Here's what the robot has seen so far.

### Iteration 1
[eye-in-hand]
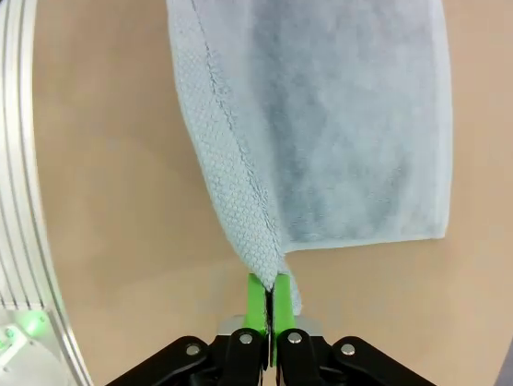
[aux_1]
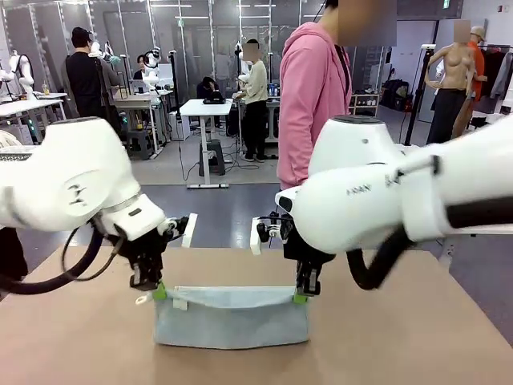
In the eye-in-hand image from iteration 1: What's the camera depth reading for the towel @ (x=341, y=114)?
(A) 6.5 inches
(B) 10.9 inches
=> (B) 10.9 inches

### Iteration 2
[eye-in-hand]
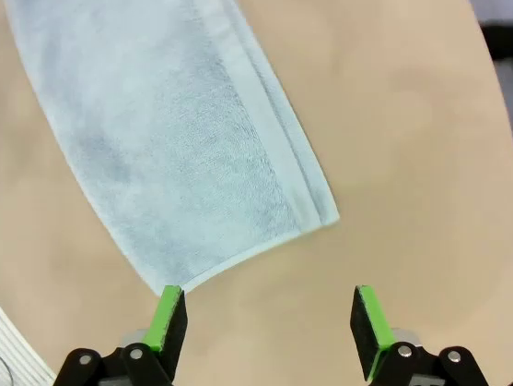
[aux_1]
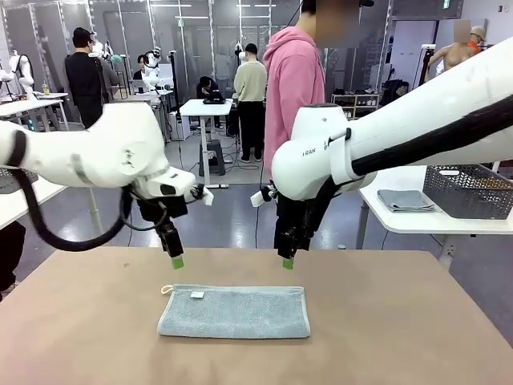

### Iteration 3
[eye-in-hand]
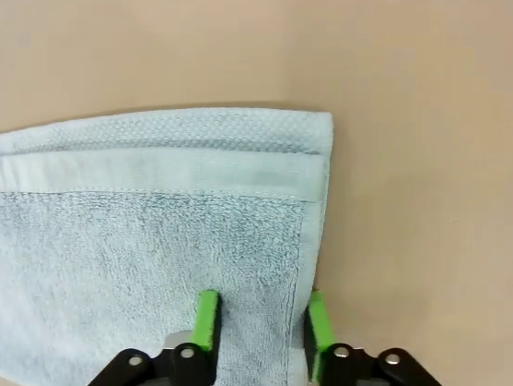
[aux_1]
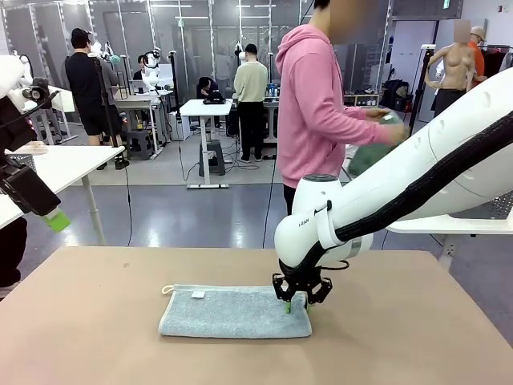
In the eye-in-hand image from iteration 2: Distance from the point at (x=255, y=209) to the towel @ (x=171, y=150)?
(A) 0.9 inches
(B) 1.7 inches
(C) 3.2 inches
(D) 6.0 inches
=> (C) 3.2 inches
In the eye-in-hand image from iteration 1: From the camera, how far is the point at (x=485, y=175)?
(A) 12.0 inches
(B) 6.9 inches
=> (A) 12.0 inches
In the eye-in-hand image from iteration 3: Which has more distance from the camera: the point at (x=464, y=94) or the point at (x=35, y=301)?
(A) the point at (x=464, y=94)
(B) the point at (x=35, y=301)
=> (B) the point at (x=35, y=301)
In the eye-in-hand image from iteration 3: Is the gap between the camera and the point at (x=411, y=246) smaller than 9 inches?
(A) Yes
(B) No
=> (A) Yes
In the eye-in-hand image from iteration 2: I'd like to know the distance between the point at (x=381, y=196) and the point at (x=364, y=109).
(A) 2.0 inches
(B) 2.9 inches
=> (B) 2.9 inches
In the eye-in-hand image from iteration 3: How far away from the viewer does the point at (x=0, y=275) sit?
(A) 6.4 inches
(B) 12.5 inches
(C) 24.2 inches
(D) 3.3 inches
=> (A) 6.4 inches
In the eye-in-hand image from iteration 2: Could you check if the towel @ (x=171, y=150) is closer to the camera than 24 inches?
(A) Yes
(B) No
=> (A) Yes
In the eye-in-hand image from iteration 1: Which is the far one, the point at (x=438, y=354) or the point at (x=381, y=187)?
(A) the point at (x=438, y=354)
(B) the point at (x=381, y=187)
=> (A) the point at (x=438, y=354)
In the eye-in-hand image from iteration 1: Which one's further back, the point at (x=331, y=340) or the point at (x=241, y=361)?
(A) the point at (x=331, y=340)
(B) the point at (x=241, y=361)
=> (A) the point at (x=331, y=340)
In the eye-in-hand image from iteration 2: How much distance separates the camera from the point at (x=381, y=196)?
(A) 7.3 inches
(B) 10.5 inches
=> (B) 10.5 inches
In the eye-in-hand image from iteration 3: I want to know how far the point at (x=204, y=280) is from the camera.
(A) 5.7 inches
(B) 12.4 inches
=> (A) 5.7 inches
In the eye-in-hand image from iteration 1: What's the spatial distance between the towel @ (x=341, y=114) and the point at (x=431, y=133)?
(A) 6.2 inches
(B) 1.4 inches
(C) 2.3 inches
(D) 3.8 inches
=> (D) 3.8 inches
